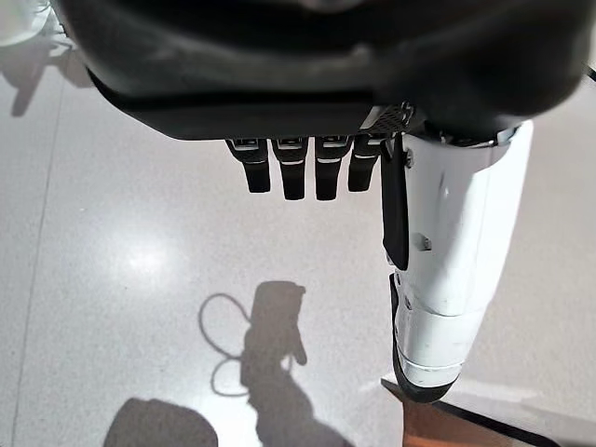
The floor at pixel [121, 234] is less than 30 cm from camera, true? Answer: no
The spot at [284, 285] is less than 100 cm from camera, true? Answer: yes
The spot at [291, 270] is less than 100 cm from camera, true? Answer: yes
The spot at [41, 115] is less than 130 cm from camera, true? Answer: yes
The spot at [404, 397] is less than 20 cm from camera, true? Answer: no
